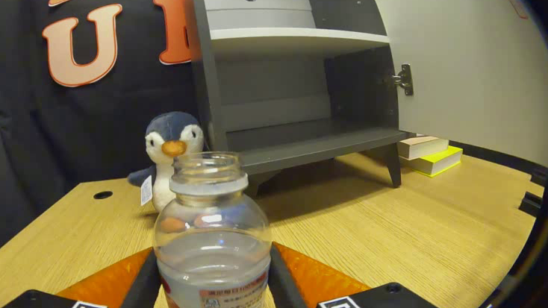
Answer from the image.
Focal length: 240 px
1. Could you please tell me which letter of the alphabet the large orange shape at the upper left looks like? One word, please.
U
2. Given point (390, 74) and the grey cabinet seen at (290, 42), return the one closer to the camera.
the grey cabinet seen at (290, 42)
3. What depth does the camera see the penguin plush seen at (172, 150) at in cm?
34.4 cm
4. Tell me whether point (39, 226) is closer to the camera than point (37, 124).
yes
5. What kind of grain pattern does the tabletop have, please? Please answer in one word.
Woodgrain
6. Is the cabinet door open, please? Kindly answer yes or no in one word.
Yes
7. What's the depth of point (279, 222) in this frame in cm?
39.5 cm
